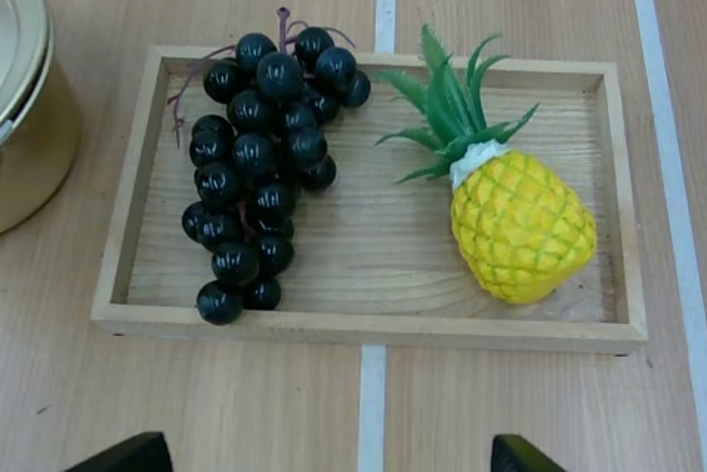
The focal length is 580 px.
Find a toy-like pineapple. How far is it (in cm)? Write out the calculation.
Pixel: (525, 230)
Endpoints: (430, 80), (560, 285)
Size in the image = sqrt((560 - 430)^2 + (285 - 80)^2) = 243 px
Actual size: about 10.8 cm
Distance from the camera = focal length * actual size / size in the image = 580 * 10.8 / 243 = 25.8 cm
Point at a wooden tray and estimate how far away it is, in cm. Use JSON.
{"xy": [377, 275], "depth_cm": 29.4}
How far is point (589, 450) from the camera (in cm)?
27.5
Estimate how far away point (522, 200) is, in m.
0.24
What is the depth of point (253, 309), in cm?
27.1
